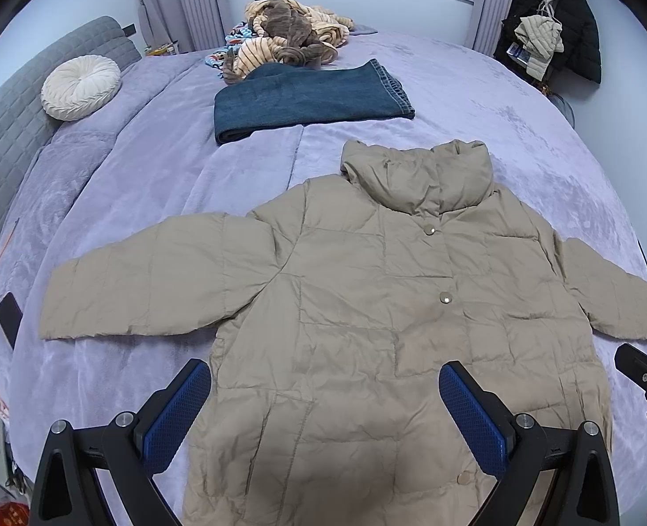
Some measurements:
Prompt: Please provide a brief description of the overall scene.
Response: A beige padded jacket with a high collar is laid out on a bed with a lilac cover, and two black gripper fingers with blue pads are positioned over it. Beyond the jacket are a pair of dark blue jeans and a pile of striped and brown fabric. A round white cushion rests near the grey headboard, and a dark garment hangs in the background at the upper right.

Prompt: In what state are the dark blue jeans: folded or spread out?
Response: Folded.

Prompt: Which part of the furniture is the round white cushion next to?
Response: The grey quilted headboard.

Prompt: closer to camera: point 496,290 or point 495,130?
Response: point 496,290

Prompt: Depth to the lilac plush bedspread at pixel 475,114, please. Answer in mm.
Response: 562

